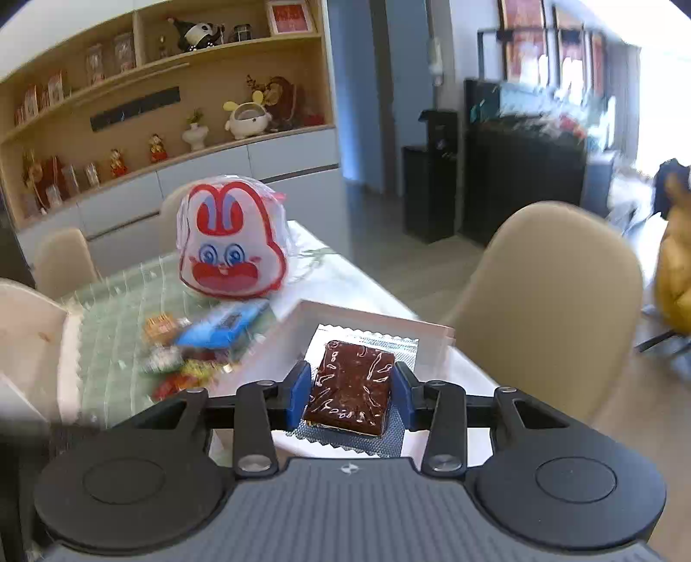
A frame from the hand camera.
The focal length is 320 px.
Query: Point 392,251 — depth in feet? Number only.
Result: 7.8
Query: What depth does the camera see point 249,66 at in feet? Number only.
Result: 4.2
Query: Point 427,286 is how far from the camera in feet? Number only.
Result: 6.4
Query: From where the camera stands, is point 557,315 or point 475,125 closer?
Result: point 557,315
